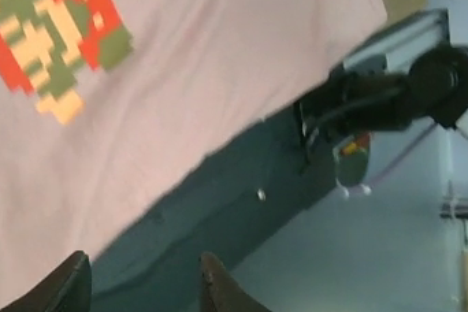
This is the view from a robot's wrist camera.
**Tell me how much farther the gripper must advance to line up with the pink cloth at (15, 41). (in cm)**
18 centimetres

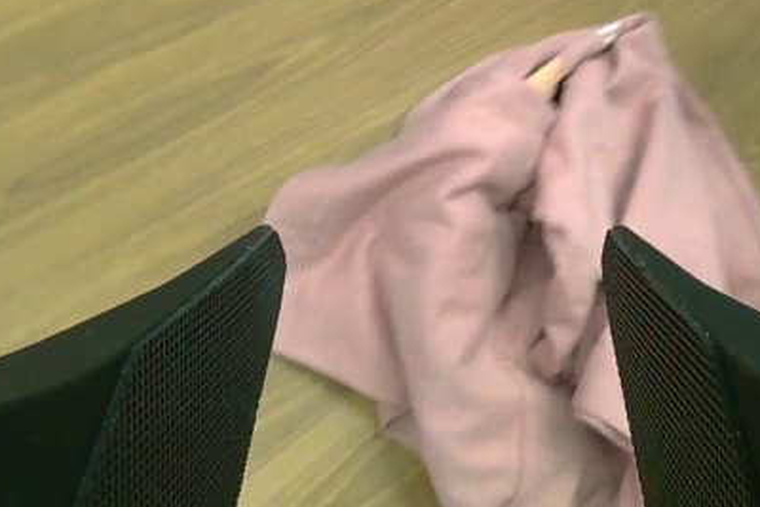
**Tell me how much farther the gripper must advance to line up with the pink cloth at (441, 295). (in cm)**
7 centimetres

